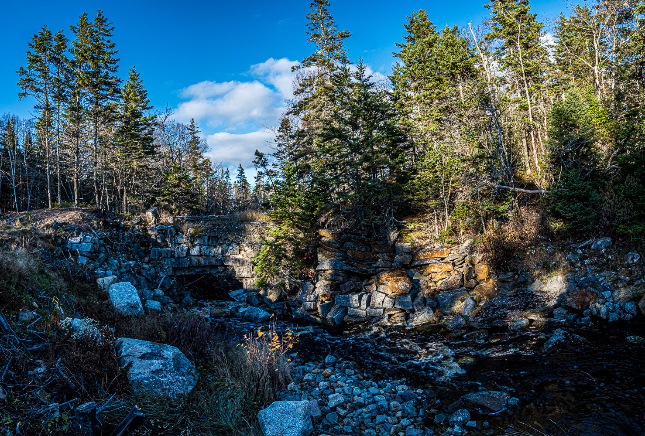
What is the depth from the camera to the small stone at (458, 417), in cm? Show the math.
Edge pixels: (449, 417), (470, 417)
Physical size across the view ~ 36.8 cm
Size in the image = 470 - 449 = 21 px
Focal length ~ 300 px
Distance from the camera = focal length * physical size / size in the image = 300 * 36.8 / 21 = 525.7 cm
